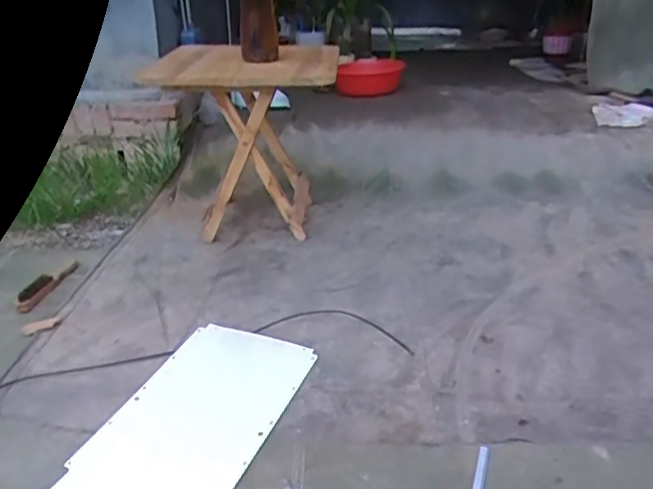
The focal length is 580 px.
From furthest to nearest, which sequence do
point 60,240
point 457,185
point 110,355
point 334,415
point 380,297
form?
1. point 457,185
2. point 60,240
3. point 380,297
4. point 110,355
5. point 334,415

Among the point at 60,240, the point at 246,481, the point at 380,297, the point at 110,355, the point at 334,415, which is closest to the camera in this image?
the point at 246,481

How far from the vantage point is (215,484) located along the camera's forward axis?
909mm

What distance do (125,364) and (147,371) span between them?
0.057 meters

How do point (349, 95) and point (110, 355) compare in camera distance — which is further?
point (349, 95)

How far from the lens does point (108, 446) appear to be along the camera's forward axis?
0.979 metres

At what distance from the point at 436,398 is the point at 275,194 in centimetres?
76.7

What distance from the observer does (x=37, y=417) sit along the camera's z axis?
1.038m

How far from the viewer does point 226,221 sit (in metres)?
1.763

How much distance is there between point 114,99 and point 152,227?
1.934 ft

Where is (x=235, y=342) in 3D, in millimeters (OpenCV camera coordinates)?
(-193, 208, 1230)

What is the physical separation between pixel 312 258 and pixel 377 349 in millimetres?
436

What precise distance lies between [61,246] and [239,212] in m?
0.515

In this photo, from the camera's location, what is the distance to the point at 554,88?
6.997 feet

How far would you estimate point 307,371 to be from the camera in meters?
1.192

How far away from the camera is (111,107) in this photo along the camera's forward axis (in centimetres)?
204.3

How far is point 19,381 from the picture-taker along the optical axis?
111.6 centimetres

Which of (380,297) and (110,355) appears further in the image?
(380,297)

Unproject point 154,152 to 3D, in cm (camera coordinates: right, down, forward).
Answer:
(-59.1, -31.7, 199.0)

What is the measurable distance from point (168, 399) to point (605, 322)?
0.951 m

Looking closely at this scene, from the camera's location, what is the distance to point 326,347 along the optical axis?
124.6 cm

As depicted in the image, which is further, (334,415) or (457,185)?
(457,185)

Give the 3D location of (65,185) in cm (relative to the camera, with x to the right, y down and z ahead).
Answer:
(-81.8, -18.6, 181.1)
